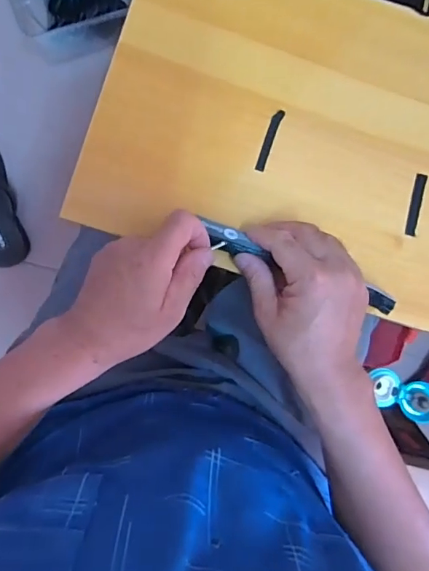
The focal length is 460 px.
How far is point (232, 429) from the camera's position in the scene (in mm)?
394

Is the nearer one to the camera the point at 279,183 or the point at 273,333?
the point at 273,333

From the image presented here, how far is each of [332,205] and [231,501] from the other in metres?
0.27

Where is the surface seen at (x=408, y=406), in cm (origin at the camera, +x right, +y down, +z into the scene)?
(30.3, 18.8, 74.6)

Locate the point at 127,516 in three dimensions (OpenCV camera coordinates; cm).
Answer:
(-5.1, 13.4, 27.4)

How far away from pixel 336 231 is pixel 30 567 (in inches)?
13.43

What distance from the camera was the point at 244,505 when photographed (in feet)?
1.04

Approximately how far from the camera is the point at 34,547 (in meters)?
0.24

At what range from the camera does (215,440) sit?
0.36 metres

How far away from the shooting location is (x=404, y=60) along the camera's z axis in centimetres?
48.6

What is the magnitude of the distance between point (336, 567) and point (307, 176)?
1.003ft

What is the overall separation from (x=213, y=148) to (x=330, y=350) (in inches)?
8.01

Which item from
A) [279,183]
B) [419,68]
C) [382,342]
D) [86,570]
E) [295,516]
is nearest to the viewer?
[86,570]

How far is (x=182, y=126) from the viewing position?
403 mm

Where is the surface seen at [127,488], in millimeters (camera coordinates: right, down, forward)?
(-56, 129, 300)

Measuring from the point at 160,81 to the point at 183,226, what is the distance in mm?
142

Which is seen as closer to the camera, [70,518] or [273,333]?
[70,518]

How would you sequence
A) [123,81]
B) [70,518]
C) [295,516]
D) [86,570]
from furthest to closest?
[123,81] > [295,516] > [70,518] > [86,570]

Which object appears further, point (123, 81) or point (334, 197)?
point (334, 197)

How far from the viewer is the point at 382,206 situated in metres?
0.44

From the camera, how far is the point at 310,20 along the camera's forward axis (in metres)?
0.42

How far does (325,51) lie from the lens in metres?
0.45
